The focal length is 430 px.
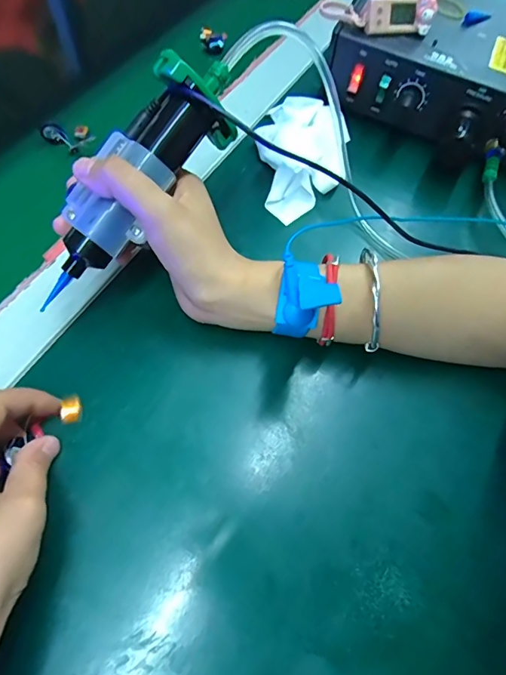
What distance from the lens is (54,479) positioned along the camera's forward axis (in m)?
0.22

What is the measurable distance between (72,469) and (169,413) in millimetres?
57

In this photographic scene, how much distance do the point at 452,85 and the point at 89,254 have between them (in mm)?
302

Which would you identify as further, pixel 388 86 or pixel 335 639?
pixel 388 86

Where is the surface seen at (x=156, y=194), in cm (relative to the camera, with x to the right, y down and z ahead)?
(-4.8, -7.1, 22.3)

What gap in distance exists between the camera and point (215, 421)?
24.6cm

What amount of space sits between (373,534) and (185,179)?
221 millimetres

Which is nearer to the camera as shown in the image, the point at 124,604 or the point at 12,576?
the point at 12,576

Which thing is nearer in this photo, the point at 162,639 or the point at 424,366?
the point at 162,639

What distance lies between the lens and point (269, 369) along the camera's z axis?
26.2cm

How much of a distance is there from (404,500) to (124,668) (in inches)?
6.23

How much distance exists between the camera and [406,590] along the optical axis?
0.687 ft

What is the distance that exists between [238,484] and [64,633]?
10.2 cm

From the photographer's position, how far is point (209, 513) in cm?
22.4

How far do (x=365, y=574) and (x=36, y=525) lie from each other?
0.516 ft

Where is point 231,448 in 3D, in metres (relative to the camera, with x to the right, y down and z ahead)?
(-0.012, 0.062, 0.239)

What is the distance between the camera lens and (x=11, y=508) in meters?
0.18

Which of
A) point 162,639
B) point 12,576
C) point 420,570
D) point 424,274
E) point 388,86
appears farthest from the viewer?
point 388,86

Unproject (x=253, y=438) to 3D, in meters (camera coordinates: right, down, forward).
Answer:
(0.001, 0.058, 0.243)

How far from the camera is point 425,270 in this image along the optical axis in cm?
24.7

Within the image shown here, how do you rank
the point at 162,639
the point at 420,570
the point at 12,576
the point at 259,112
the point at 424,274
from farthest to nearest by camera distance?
the point at 259,112 > the point at 424,274 > the point at 420,570 > the point at 162,639 > the point at 12,576

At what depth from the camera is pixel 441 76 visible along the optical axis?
337mm

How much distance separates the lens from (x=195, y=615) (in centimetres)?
19.9
